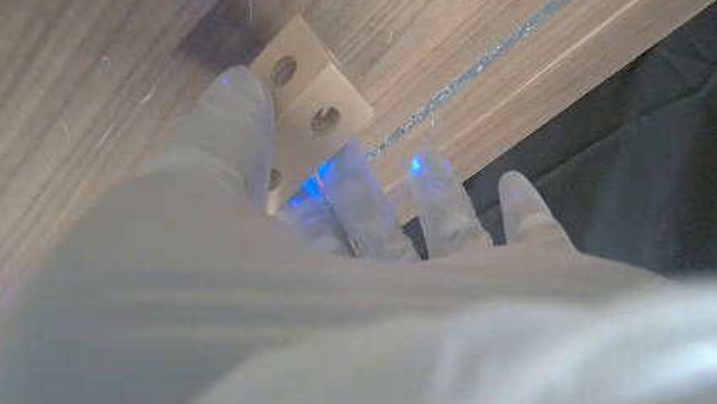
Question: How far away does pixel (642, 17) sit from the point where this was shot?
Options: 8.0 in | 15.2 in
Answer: 15.2 in

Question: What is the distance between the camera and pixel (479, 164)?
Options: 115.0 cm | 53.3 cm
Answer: 53.3 cm

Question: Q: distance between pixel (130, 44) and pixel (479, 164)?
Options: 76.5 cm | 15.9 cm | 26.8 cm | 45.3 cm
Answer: 45.3 cm

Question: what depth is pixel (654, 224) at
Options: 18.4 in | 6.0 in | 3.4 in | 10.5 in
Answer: 18.4 in

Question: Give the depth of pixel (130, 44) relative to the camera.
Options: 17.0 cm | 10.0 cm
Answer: 17.0 cm

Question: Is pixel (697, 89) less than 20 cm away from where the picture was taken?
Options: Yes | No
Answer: No

